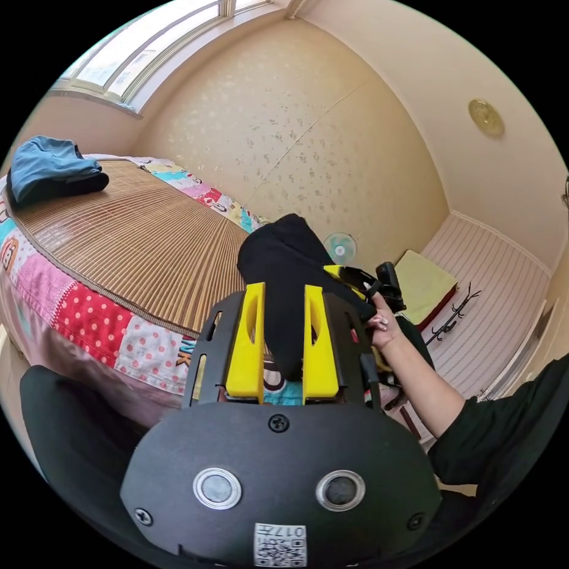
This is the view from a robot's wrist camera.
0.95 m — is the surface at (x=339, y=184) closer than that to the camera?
No.
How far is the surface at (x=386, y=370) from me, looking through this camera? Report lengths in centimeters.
About 52 cm.
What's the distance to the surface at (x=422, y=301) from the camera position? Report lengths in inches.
About 69 in.
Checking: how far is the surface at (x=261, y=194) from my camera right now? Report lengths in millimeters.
About 1550 mm.
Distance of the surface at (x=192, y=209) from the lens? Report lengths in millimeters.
About 677 mm.
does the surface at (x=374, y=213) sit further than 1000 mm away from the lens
Yes.
